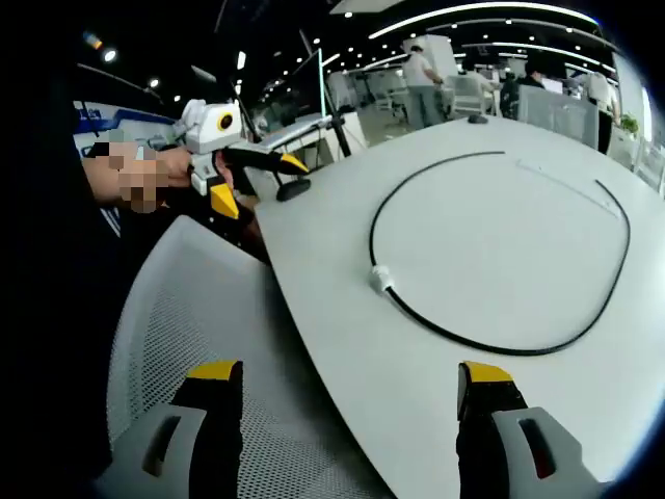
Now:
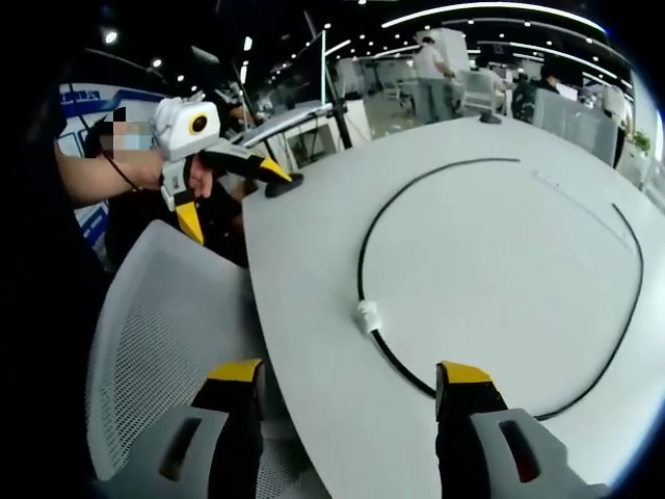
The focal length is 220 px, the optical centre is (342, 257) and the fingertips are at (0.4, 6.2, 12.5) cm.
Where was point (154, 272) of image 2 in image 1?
[182, 262]
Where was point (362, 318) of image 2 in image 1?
[376, 279]
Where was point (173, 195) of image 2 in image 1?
[205, 180]
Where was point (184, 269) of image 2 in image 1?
[209, 261]
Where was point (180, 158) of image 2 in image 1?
[207, 152]
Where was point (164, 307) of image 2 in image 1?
[193, 292]
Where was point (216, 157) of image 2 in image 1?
[238, 154]
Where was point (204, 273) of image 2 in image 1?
[228, 266]
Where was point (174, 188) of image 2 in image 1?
[205, 174]
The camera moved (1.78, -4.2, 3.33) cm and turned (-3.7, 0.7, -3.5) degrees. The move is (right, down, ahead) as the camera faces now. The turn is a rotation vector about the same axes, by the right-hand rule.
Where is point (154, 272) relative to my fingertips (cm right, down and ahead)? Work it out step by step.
Same point in image 1: (182, 262)
Lens distortion: too large to triangulate
Depth by eye ≈ 19.7 cm
Right of the camera ≈ -23.3 cm
Down from the camera ≈ 1.9 cm
Offset = (right, down, depth) − fingertips = (-23.3, 1.9, 19.7) − (0.4, 6.2, 12.5) = (-23.7, -4.3, 7.2) cm
Between the fingers? no
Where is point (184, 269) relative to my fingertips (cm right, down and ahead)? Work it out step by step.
Same point in image 1: (209, 261)
Lens distortion: too large to triangulate
Depth by eye ≈ 24.8 cm
Right of the camera ≈ -22.0 cm
Down from the camera ≈ 1.7 cm
Offset = (right, down, depth) − fingertips = (-22.0, 1.7, 24.8) − (0.4, 6.2, 12.5) = (-22.4, -4.5, 12.3) cm
Between the fingers? no
